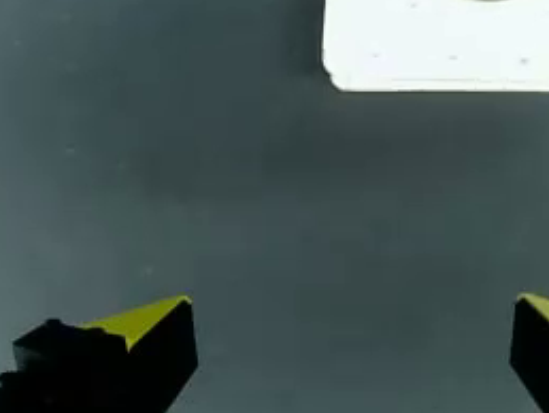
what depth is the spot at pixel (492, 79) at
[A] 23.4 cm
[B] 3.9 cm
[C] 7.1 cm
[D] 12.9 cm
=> [A] 23.4 cm
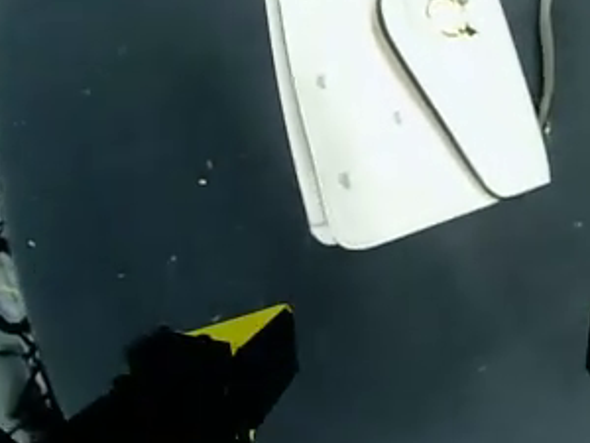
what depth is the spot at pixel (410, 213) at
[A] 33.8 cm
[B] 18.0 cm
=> [B] 18.0 cm
